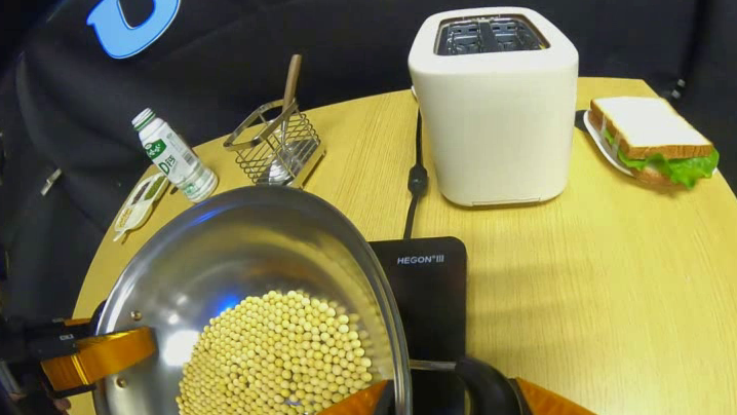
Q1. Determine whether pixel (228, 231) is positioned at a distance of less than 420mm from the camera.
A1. yes

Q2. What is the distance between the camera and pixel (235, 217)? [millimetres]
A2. 222mm

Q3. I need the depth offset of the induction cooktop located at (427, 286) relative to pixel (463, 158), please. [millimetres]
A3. -36mm

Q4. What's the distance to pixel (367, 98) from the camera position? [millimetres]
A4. 565mm

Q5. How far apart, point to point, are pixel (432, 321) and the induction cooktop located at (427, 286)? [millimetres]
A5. 28mm

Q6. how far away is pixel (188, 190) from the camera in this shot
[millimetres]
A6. 508mm

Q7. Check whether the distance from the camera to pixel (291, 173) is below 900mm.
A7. yes

